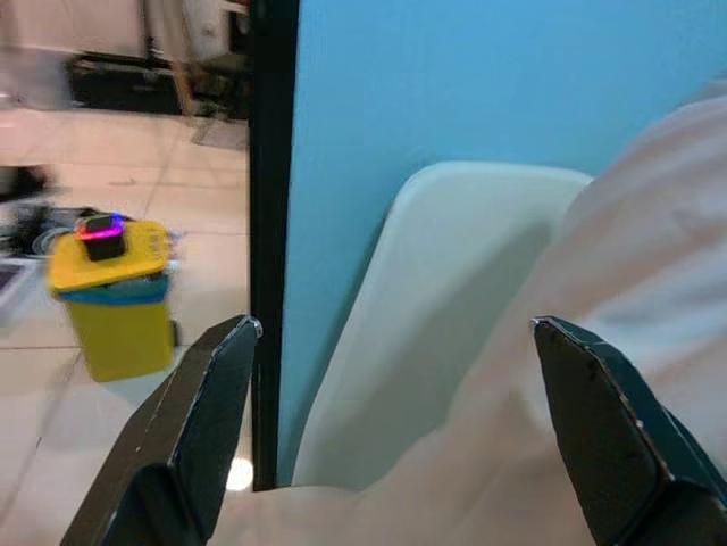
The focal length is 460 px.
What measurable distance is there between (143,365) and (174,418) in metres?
1.113

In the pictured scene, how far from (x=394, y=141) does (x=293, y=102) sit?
0.082 meters

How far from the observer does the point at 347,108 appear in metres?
0.345

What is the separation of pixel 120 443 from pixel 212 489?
0.062ft

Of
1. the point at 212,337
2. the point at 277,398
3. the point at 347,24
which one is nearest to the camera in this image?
the point at 212,337

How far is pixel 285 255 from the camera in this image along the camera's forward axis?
1.374 ft

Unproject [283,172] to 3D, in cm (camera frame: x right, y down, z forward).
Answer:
(-6.8, -7.8, 37.4)

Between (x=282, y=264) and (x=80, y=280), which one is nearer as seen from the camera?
(x=282, y=264)

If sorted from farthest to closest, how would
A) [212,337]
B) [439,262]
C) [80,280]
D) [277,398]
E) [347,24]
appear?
[80,280] → [277,398] → [439,262] → [347,24] → [212,337]

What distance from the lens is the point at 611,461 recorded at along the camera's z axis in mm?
78

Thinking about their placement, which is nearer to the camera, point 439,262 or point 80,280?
point 439,262

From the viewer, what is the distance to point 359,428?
450 mm

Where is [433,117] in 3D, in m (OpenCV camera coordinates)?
(0.050, -0.117, 0.359)

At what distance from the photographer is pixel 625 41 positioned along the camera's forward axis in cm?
35.0

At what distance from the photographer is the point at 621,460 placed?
0.075 m

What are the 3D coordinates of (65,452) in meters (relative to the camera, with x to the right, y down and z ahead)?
(-0.587, 0.355, 0.897)

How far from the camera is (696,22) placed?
35.1cm

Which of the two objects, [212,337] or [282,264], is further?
[282,264]

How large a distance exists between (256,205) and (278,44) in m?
0.132

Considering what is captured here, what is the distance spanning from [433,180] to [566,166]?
0.129 meters

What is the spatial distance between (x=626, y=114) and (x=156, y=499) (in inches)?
17.16

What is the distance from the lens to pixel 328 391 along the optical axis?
423mm

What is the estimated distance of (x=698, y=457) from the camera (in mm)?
66
